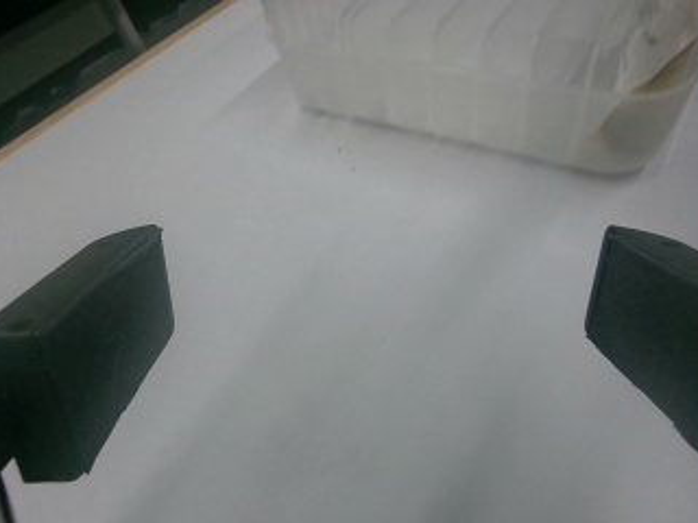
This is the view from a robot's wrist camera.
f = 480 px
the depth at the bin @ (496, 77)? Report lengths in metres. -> 0.207 metres
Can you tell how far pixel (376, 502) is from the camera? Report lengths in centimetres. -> 15.5 centimetres
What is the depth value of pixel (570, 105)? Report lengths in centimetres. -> 19.8 centimetres
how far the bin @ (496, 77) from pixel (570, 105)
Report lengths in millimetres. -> 33 millimetres
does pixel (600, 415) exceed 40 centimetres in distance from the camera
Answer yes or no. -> no
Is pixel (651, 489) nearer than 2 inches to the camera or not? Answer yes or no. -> no
